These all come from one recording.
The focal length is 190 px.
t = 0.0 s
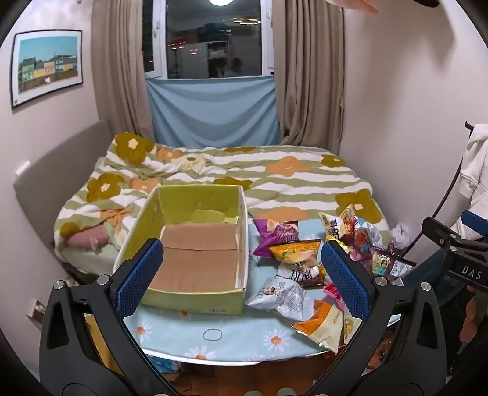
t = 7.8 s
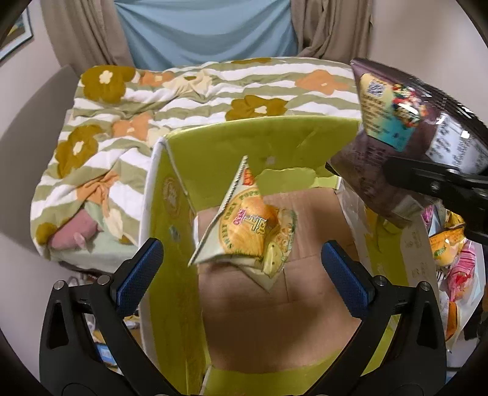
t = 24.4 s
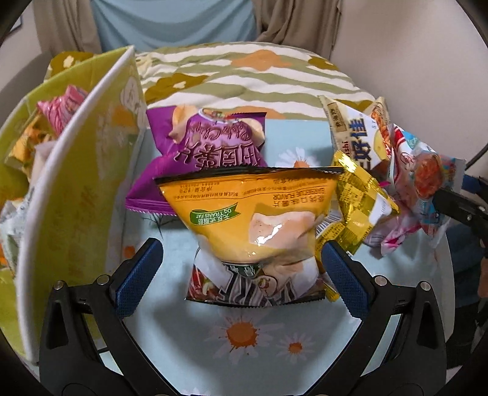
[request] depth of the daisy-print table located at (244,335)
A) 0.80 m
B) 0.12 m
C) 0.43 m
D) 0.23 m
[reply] B
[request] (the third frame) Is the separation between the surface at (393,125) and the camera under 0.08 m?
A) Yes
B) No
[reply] B
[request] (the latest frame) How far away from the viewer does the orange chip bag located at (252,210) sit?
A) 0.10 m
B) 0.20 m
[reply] A
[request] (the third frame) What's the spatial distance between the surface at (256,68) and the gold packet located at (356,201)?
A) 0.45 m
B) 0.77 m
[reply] B
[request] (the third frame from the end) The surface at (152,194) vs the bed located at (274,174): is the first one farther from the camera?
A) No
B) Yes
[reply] A
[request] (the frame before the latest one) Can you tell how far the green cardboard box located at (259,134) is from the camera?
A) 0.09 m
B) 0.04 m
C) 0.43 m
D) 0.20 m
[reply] D
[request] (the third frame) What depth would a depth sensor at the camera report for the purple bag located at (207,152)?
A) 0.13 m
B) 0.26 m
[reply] A
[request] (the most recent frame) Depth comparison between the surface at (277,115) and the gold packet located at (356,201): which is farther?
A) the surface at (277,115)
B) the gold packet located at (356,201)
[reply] A
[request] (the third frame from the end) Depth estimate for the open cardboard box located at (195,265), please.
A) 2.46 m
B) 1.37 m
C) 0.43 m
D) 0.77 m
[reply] C
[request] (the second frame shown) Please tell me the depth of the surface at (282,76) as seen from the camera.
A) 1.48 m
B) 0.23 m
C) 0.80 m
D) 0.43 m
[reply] C
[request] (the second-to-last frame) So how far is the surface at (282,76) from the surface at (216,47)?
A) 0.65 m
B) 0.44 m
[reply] A
